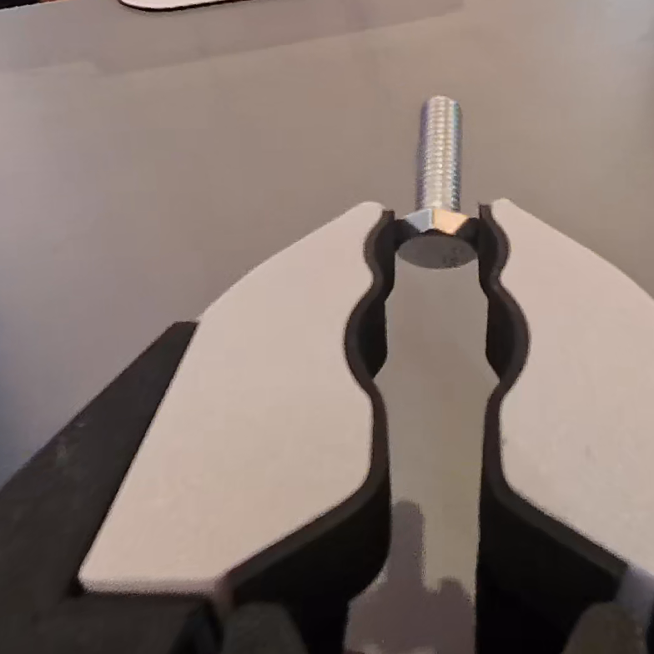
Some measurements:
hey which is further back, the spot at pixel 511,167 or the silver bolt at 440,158 The spot at pixel 511,167
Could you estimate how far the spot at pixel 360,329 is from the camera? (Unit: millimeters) 96 millimeters
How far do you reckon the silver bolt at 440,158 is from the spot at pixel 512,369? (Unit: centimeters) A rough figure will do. 7 centimeters
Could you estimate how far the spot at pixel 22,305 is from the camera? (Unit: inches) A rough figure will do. 10 inches
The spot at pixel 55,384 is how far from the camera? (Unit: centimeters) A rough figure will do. 24 centimeters
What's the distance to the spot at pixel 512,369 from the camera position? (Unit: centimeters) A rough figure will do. 9 centimeters
